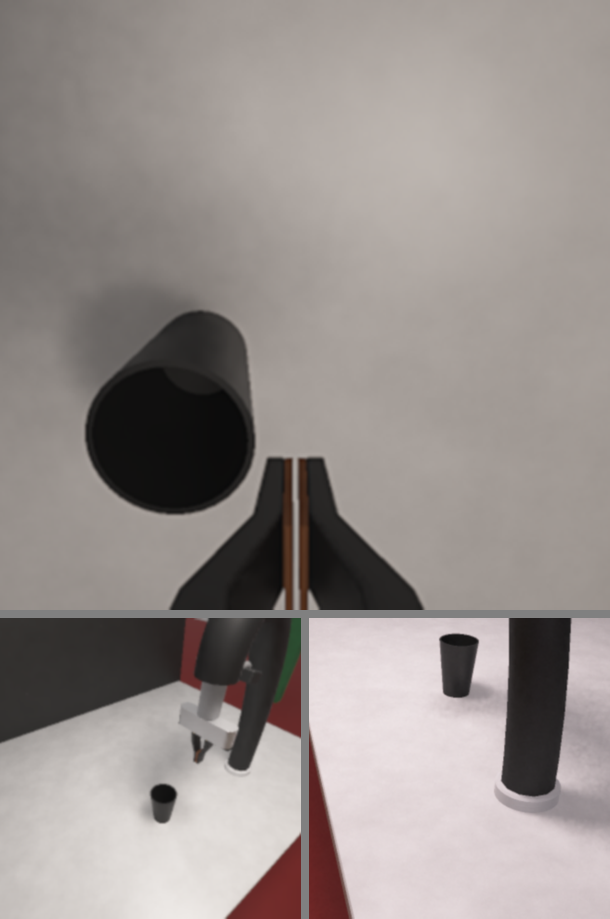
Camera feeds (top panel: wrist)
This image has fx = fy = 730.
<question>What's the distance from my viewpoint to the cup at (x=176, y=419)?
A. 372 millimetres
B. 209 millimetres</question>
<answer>A.</answer>
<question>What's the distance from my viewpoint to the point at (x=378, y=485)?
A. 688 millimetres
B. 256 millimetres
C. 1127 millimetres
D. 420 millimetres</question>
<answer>D.</answer>
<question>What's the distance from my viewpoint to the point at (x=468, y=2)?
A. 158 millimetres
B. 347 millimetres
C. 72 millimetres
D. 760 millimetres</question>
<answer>B.</answer>
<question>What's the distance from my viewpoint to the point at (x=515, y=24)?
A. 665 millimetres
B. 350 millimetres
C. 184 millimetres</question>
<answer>B.</answer>
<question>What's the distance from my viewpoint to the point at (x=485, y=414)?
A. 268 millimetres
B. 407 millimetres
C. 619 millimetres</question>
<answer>B.</answer>
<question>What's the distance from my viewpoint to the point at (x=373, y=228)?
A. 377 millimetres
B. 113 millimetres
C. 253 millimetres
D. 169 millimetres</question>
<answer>A.</answer>
